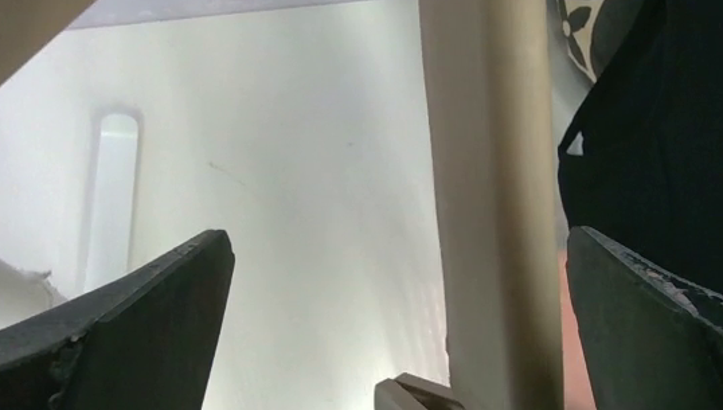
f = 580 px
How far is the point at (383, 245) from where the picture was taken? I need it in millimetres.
557
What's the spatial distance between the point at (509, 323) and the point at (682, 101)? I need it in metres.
0.237
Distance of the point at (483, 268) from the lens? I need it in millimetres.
116
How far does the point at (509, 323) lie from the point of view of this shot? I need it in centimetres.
11.2
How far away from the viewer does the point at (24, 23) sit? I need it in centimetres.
10.8
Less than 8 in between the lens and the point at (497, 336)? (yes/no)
Yes.
